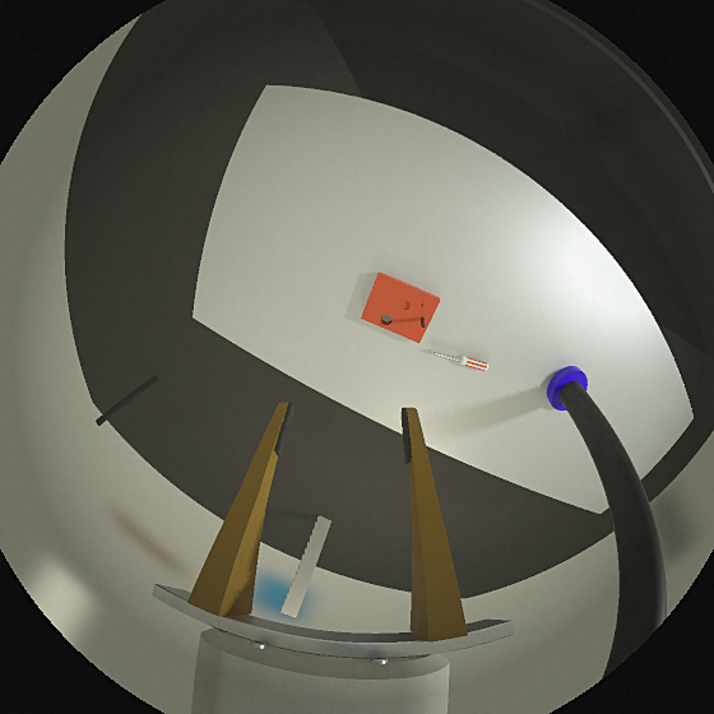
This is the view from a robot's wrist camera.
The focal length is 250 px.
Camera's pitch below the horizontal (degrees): 61
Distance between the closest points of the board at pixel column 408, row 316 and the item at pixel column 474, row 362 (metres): 0.022
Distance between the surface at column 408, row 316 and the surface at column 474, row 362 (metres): 0.133
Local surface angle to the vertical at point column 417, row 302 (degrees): 89
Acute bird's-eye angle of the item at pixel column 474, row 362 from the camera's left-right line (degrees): 11
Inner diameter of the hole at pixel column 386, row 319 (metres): 0.017
